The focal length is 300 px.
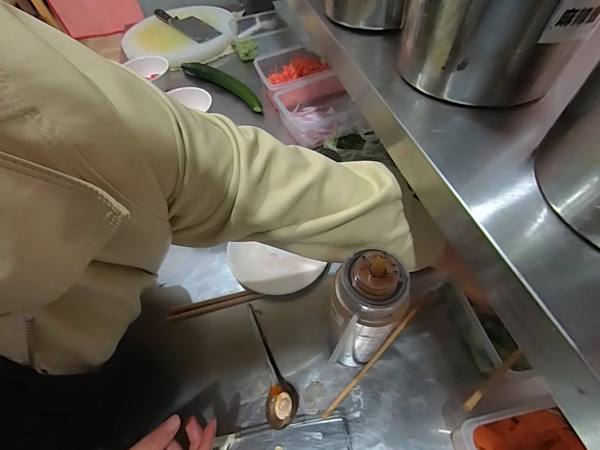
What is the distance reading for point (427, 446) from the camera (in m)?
0.354

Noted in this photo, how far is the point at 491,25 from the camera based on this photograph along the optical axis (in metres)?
0.203

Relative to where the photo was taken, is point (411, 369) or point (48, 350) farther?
point (411, 369)

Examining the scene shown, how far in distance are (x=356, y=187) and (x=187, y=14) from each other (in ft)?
3.839

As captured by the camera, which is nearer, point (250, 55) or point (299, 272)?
point (299, 272)

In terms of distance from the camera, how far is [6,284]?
0.142 metres

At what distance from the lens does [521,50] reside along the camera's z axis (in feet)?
0.669

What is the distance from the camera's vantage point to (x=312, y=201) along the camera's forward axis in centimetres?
26.7

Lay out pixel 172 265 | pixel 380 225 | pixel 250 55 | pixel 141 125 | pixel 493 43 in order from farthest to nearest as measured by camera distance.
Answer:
pixel 250 55
pixel 172 265
pixel 380 225
pixel 493 43
pixel 141 125

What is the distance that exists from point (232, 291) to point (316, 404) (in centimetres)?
20.6

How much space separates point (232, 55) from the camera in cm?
92.3

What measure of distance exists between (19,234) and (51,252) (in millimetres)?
16

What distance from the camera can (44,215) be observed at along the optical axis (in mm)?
146

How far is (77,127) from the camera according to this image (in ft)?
0.492

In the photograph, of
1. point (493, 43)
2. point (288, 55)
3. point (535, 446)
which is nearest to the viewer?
point (493, 43)

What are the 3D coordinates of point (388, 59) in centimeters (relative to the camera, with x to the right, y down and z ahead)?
(9.1, -17.1, 30.4)

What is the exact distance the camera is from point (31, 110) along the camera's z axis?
13.8cm

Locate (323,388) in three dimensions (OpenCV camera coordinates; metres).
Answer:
(0.032, 0.218, 0.394)

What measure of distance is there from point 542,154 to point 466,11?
116 millimetres

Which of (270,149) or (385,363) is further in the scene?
(385,363)

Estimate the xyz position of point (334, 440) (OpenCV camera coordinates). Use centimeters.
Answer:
(4.3, 26.5, 36.2)

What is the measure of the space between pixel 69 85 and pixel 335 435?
0.427 m

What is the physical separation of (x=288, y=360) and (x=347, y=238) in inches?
9.08
